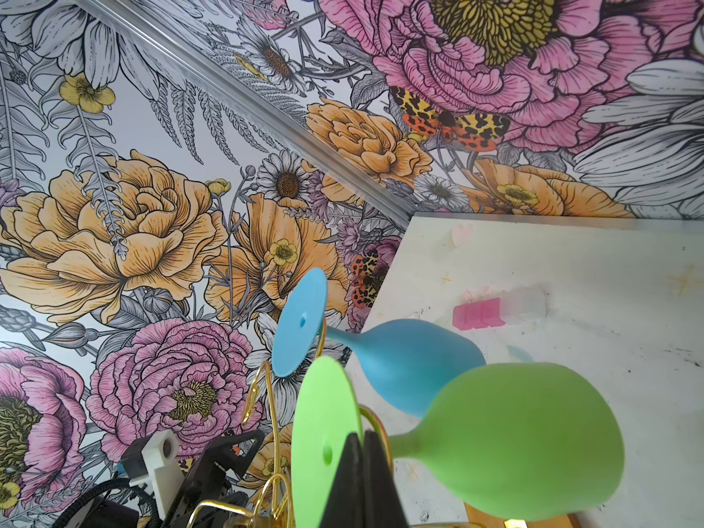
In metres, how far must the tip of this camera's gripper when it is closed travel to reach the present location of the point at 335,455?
0.025

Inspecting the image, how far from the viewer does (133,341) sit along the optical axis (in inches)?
24.07

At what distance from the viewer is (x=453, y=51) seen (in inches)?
11.80

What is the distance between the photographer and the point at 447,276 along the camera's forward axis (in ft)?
1.872

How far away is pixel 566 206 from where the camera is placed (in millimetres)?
425

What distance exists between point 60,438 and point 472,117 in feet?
2.946

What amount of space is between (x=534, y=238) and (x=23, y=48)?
0.838 meters

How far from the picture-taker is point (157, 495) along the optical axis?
1.137 ft

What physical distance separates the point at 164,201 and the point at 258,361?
0.385 m

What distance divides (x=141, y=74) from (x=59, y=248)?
321mm

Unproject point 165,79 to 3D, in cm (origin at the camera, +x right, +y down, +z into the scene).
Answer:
(-34.1, -31.4, 56.9)

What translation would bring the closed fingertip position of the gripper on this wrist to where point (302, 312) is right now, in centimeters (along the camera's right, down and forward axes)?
(-4.0, -2.1, 12.3)

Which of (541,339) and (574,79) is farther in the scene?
(541,339)

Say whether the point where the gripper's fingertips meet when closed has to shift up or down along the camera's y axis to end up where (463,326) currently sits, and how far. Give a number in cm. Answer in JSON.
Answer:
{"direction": "down", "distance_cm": 4.7}

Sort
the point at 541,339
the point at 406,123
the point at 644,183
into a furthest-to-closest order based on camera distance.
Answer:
1. the point at 406,123
2. the point at 541,339
3. the point at 644,183

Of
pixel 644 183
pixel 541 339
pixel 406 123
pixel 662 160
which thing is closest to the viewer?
pixel 662 160

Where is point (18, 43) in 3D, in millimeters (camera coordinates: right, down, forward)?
(-510, -315, 488)

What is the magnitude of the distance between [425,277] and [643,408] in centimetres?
38.2

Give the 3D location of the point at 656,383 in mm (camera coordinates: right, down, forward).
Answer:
(309, 113, 283)

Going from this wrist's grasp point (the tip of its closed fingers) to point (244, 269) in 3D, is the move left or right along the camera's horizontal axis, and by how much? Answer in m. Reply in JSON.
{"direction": "left", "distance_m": 0.244}

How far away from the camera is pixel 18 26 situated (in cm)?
48.5

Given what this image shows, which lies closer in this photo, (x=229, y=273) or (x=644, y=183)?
(x=644, y=183)

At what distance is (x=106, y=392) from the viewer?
0.607 metres

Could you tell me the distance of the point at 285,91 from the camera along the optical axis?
0.548 meters

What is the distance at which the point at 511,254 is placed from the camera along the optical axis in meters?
0.474

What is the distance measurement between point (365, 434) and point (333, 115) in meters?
0.537
